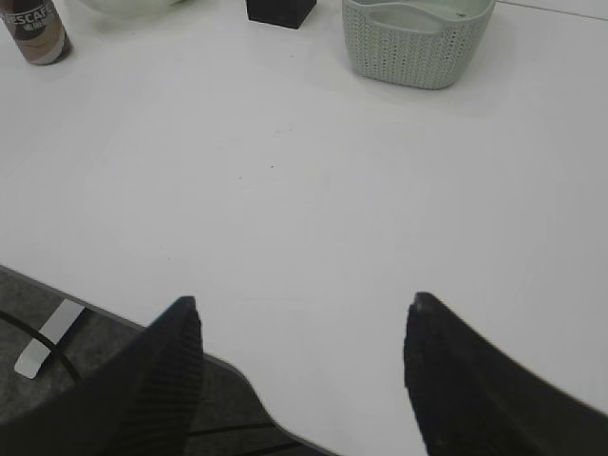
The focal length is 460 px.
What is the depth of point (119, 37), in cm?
60.1
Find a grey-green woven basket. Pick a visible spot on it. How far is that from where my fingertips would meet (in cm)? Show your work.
Where the fingertips would meet: pixel (301, 307), depth ≈ 12.1 cm
Grey-green woven basket: pixel (419, 43), depth ≈ 46.4 cm
Forward = object depth - fingertip depth = 46.4 - 12.1 = 34.3 cm
Right of the fingertips ≈ 11.4 cm
Down from the fingertips ≈ -19.1 cm
Distance = √(forward² + right² + down²) = √(34.3² + 11.4² + (-19.1)²) = 40.9 cm
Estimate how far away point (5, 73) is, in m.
0.561
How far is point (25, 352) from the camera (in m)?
1.174
